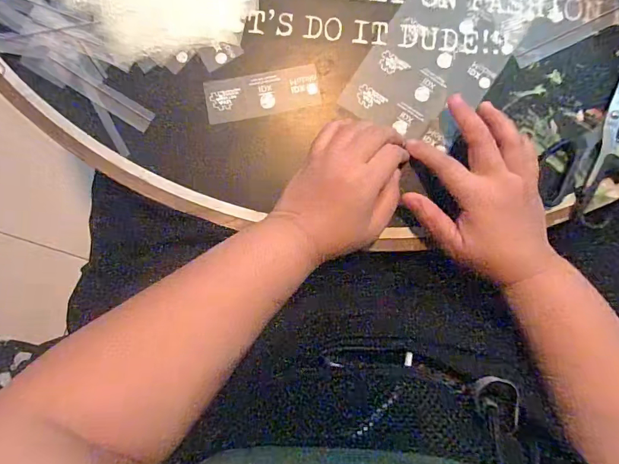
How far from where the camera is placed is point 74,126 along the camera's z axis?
1.155ft

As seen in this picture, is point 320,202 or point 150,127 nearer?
point 320,202

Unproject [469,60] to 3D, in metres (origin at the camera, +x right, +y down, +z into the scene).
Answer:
(0.145, -0.157, 0.366)

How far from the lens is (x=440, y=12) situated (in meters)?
0.365

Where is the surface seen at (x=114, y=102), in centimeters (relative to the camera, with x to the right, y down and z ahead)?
(-17.6, -11.7, 35.4)

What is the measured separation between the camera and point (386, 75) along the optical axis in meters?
0.364

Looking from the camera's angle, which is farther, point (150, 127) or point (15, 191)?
point (15, 191)

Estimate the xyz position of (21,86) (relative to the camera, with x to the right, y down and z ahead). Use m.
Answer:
(-0.258, -0.130, 0.346)

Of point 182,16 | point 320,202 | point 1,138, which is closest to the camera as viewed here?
point 320,202

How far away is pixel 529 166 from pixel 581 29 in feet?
0.503

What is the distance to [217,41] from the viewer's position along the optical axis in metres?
0.355

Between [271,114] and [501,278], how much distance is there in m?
0.236

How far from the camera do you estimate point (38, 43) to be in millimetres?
346

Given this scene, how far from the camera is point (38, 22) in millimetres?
345

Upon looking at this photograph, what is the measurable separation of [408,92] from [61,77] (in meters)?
0.313

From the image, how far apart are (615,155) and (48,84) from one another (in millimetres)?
508

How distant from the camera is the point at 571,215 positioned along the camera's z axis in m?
0.370

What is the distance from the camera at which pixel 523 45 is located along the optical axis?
14.39 inches

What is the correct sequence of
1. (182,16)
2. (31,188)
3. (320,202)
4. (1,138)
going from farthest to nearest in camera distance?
(31,188)
(1,138)
(182,16)
(320,202)

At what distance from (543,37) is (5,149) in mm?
1177

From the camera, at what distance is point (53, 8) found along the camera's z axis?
0.346m

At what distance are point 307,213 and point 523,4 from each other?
11.12 inches

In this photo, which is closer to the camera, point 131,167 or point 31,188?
point 131,167
